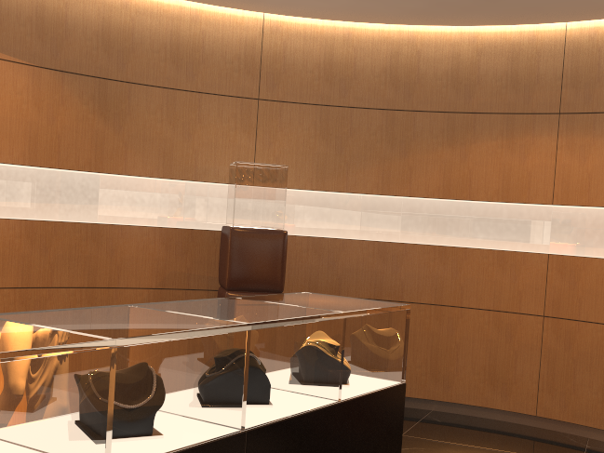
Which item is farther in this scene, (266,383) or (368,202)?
(368,202)

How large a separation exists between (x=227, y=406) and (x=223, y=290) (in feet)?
12.2

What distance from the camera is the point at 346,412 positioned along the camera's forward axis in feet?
11.2

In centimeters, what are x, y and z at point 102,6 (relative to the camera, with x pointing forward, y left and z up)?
(665, 156, 172)

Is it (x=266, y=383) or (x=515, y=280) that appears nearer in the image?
(x=266, y=383)

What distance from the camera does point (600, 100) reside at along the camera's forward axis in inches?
254

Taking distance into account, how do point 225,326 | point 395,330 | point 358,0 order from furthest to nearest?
point 358,0 → point 395,330 → point 225,326

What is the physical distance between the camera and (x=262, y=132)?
7185mm

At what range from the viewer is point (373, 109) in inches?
284

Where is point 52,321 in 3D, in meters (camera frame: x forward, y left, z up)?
(2.60, 0.77, -0.30)

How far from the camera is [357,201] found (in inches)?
285

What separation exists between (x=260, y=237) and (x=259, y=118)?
4.34 feet

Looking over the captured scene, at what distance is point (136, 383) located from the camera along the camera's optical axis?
2.40 meters

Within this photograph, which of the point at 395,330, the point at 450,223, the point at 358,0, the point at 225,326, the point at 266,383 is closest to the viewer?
the point at 225,326

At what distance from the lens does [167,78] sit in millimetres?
6932

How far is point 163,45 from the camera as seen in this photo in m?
6.91

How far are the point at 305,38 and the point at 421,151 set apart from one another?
55.0 inches

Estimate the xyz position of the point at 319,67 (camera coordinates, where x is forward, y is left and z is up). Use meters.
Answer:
(7.23, -0.16, 1.38)

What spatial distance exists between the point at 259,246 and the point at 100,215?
1356 mm

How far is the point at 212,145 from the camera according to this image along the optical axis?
708 cm

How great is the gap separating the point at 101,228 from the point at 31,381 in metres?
4.73

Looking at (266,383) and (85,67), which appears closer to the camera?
(266,383)

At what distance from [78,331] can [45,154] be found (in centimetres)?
429
